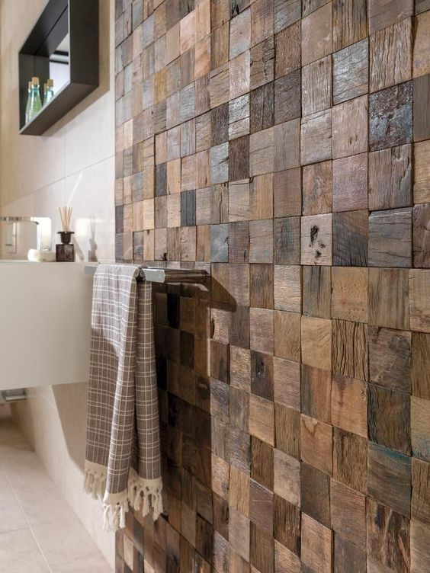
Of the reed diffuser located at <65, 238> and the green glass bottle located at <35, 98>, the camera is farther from the green glass bottle.
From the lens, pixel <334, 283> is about 1.68 m away.
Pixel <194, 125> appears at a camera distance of 2.05 m.
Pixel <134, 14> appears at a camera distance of 2.31 m.
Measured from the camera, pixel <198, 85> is 2.03 m away.
